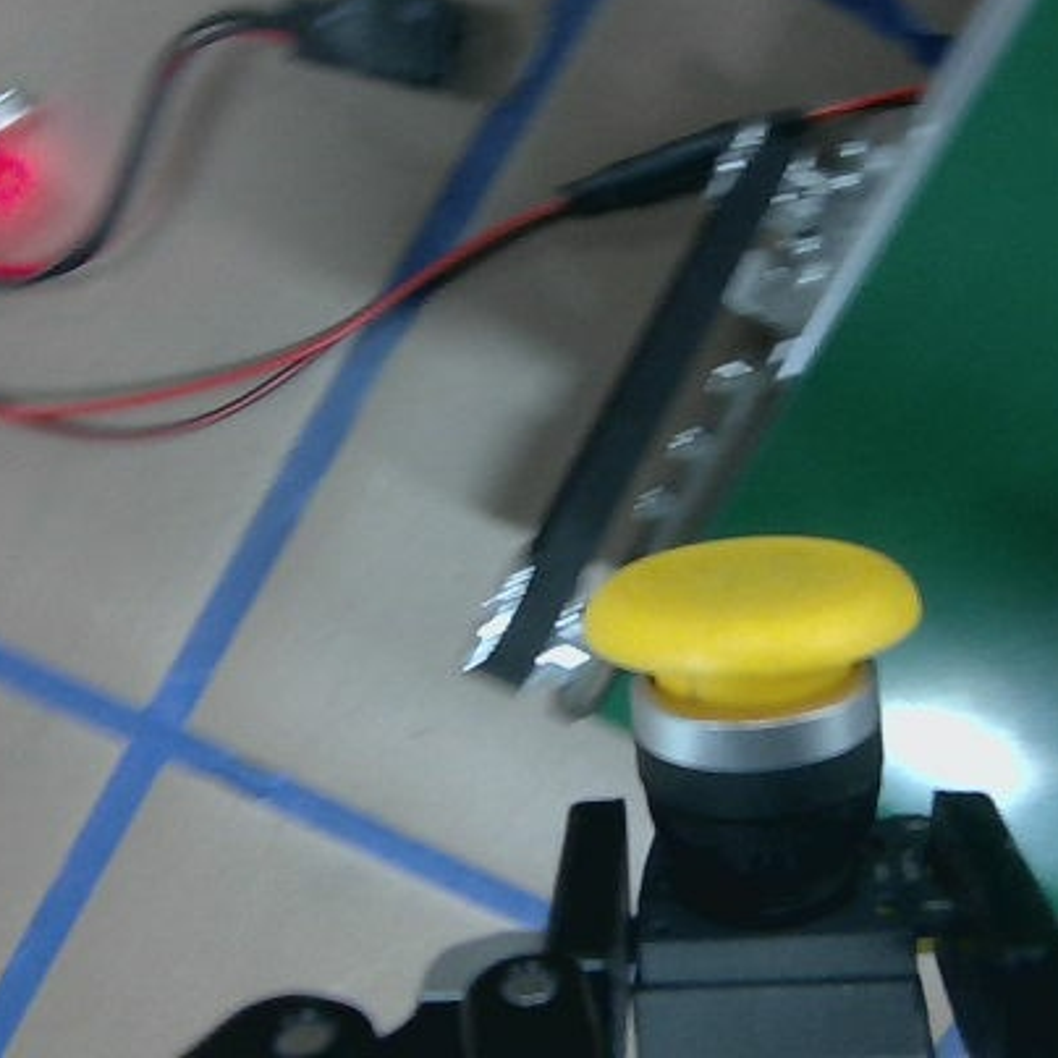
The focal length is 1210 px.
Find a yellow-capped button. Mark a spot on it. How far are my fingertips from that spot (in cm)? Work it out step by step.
Where the fingertips would meet: at (777, 869), depth ~ 16.0 cm
Yellow-capped button: at (747, 627), depth ~ 14.1 cm
Forward = object depth - fingertip depth = 14.1 - 16.0 = -1.9 cm
Right of the fingertips ~ -0.5 cm
Down from the fingertips ~ -3.5 cm
Total distance = sqrt(forward**2 + right**2 + down**2) = sqrt((-1.9)**2 + (-0.5)**2 + (-3.5)**2) = 4.0 cm
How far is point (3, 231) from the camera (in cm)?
27.8
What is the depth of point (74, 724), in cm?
30.5
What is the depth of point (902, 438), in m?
0.234
